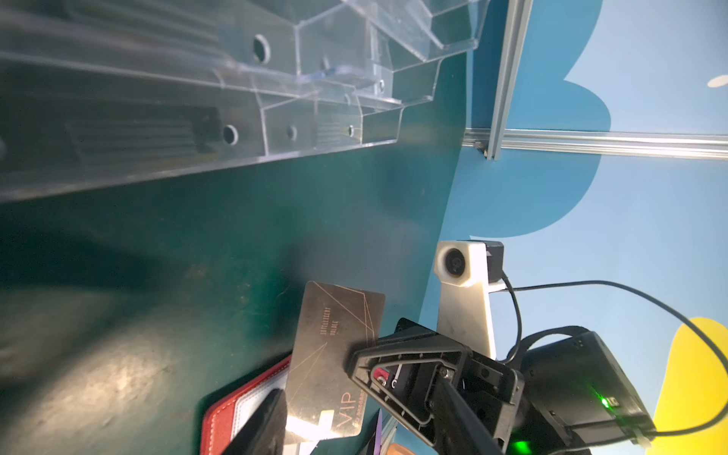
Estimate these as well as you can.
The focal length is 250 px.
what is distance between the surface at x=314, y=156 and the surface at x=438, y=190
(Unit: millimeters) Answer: 416 mm.
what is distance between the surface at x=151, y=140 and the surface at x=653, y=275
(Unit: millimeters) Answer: 809 mm.
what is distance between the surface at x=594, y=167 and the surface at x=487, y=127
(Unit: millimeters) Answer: 247 mm.
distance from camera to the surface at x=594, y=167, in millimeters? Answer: 579 mm.
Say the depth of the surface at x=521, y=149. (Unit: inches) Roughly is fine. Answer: 25 in.
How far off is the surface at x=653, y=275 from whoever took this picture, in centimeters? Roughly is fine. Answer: 52 cm.
